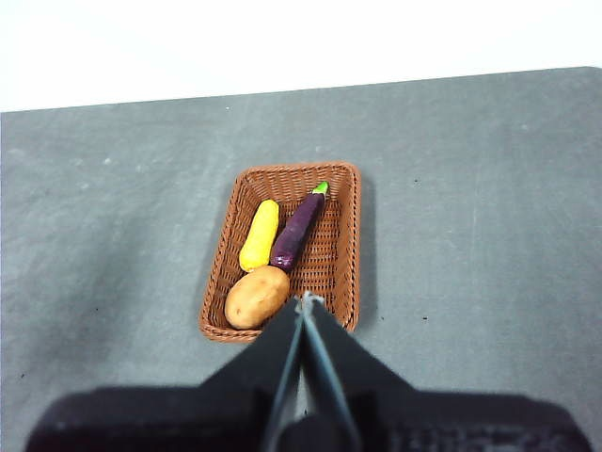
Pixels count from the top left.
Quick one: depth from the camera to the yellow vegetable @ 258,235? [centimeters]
~58.8 cm.
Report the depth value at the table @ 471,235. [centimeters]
~60.6 cm.
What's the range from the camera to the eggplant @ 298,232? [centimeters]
~59.0 cm.
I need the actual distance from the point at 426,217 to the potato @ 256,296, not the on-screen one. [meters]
~0.287 m.
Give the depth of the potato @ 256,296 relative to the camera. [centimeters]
~51.6 cm.
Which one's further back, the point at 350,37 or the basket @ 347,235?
The point at 350,37.
